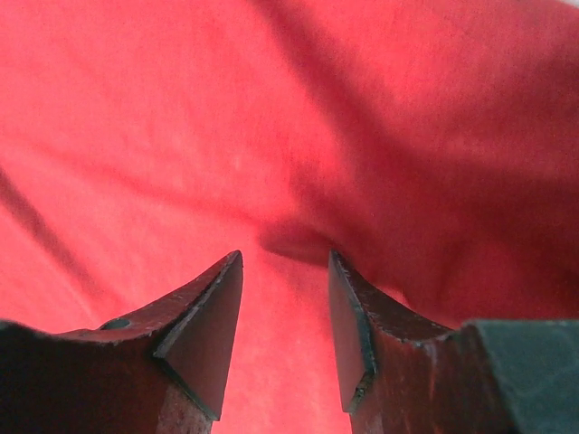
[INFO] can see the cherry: NO
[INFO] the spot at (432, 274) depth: 14 centimetres
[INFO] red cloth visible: YES
